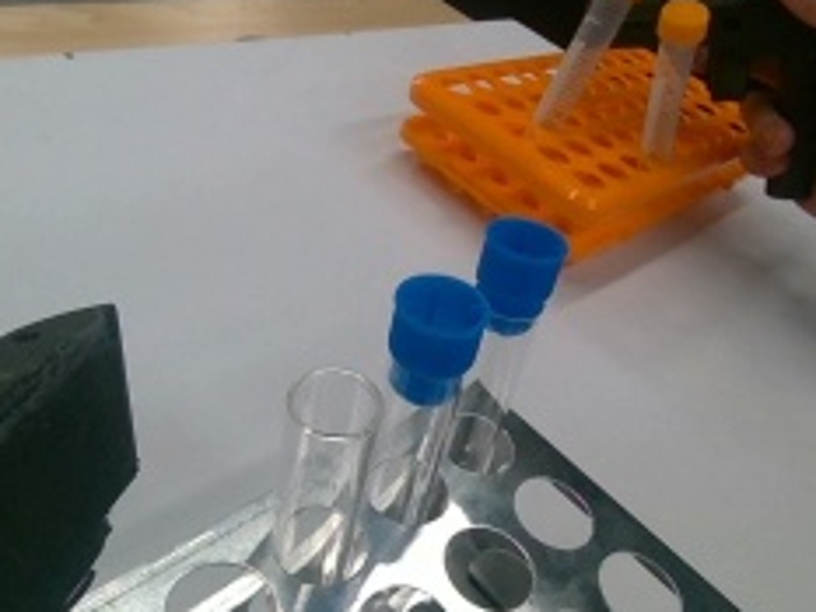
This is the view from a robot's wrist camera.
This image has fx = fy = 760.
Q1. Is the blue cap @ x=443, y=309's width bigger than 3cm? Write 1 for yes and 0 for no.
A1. 0

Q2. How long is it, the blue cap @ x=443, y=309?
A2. Approximately 2.2cm.

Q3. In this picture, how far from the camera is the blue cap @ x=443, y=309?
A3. Approximately 12.9cm.

